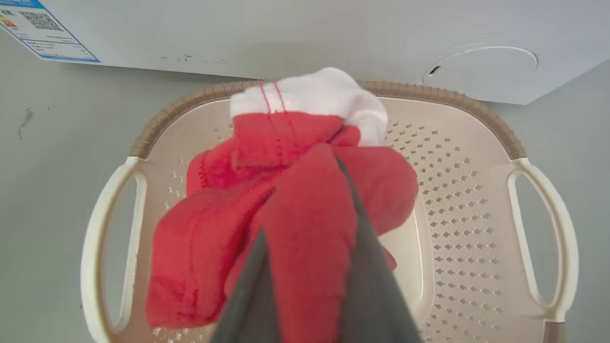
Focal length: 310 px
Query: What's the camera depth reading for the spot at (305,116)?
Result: 10.9 cm or so.
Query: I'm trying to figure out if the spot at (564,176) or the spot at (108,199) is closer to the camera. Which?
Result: The spot at (108,199), it seems.
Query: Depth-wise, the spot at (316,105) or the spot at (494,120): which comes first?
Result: That would be the spot at (316,105).
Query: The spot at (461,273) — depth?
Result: 31.4 cm from the camera.
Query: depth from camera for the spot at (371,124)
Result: I'd estimate 11.9 cm.
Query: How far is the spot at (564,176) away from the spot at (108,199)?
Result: Estimated: 51.3 cm.
